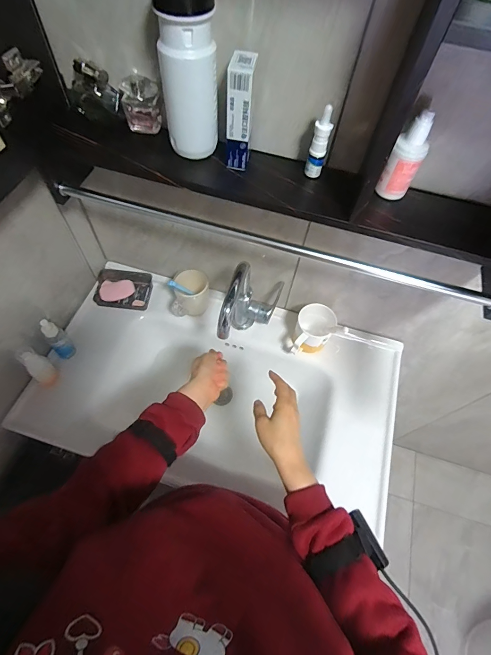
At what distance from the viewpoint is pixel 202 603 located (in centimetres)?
25.8

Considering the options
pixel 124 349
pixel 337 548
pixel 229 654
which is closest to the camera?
pixel 229 654

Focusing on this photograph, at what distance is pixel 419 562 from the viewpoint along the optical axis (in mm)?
1294

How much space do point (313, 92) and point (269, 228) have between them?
250 millimetres

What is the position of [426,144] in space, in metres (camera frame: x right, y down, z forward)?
(0.230, -0.233, 0.439)

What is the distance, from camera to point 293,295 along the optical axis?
0.83 meters

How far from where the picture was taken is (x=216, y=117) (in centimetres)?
48.0

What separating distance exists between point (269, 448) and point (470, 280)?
1.613 feet

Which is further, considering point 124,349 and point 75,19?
point 124,349

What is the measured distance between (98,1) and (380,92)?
1.246 feet

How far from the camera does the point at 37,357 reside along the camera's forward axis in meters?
0.71

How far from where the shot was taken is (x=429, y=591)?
49.20 inches

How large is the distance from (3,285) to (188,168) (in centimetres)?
40.9

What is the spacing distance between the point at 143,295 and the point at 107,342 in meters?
0.15

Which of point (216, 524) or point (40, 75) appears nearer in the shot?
point (216, 524)

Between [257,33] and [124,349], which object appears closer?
[257,33]

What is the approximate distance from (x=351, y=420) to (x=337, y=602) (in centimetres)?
43.2

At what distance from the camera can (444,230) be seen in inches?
22.24

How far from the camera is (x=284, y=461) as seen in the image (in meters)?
0.46

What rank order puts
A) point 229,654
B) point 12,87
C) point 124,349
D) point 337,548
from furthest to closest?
point 124,349 > point 12,87 > point 337,548 > point 229,654

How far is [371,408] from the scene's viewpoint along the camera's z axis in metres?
0.77

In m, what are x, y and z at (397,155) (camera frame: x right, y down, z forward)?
(0.198, -0.223, 0.448)

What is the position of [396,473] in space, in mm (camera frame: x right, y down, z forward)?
(614, 595, 1401)
